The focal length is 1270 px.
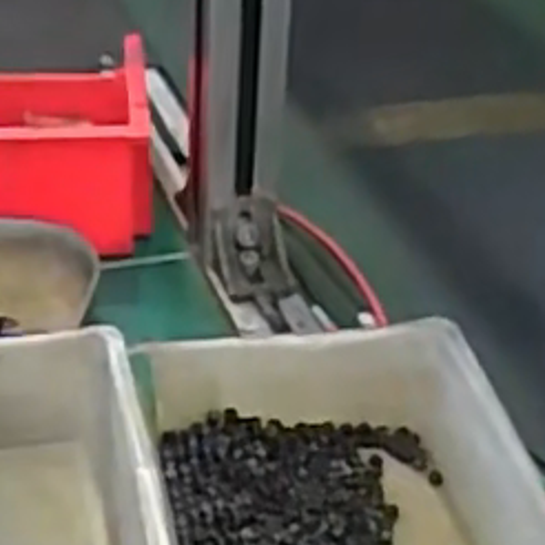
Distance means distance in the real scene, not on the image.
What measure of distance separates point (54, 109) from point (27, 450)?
0.29 metres

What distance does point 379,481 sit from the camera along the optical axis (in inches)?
20.66

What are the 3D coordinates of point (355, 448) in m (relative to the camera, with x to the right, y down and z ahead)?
(0.036, 0.076, 0.546)

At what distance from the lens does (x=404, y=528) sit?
50.5 cm

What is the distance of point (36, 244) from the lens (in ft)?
2.17

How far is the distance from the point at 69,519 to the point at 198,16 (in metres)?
0.31

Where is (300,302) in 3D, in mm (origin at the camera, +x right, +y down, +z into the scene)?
(14, 15, 651)

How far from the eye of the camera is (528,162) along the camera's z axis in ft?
2.65

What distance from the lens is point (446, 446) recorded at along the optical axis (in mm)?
532

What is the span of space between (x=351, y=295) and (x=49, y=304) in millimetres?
154

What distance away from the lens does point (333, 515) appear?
0.50 meters

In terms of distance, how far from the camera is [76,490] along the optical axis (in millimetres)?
513

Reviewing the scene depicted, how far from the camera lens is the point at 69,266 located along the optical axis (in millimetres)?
644

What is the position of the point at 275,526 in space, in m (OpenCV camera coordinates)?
(0.001, 0.098, 0.488)

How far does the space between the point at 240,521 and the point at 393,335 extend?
10.5 cm

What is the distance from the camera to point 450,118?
0.85 meters
